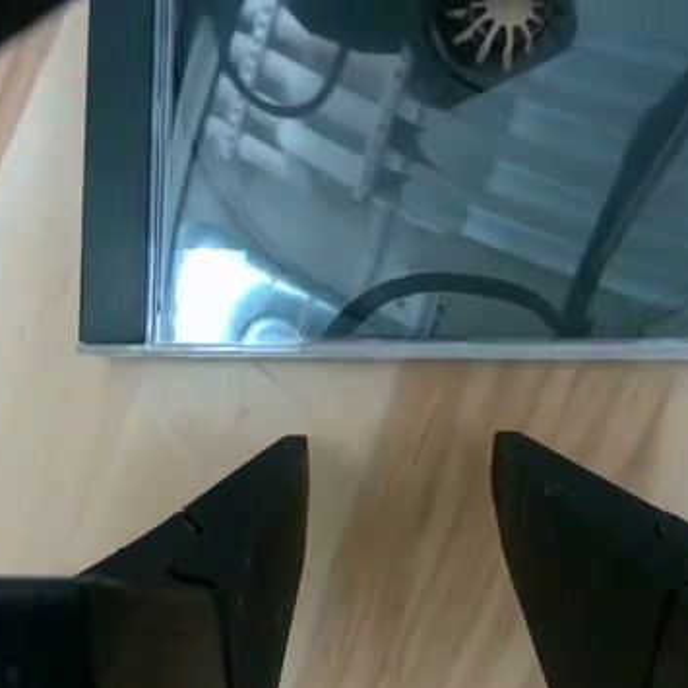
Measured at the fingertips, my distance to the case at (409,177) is 55mm.
